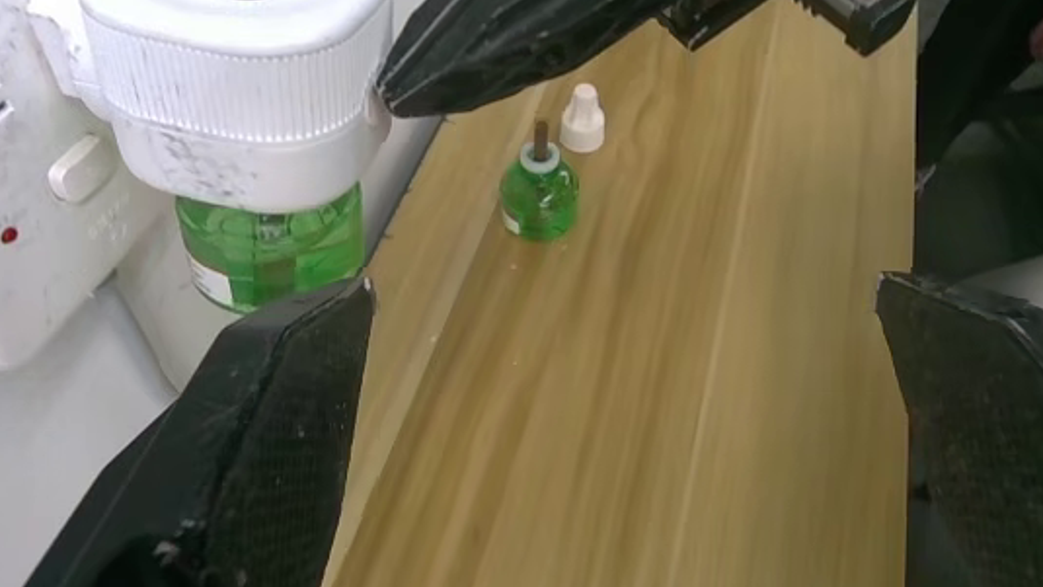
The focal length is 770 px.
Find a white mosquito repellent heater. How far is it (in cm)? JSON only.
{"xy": [234, 32], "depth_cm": 12.9}
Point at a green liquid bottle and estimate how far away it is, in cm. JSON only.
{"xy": [270, 244], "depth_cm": 16.7}
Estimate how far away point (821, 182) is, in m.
0.449
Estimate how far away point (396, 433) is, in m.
0.360
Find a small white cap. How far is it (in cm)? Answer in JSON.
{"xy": [581, 119], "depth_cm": 43.2}
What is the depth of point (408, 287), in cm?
41.1
